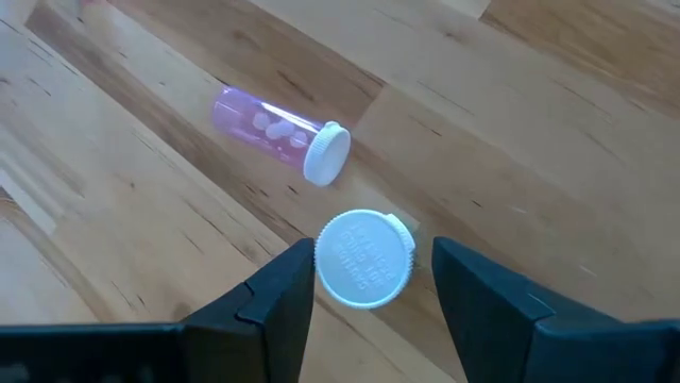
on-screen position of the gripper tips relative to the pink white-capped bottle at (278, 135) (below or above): below
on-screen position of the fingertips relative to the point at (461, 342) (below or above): above
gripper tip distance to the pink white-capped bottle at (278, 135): 9.0 centimetres
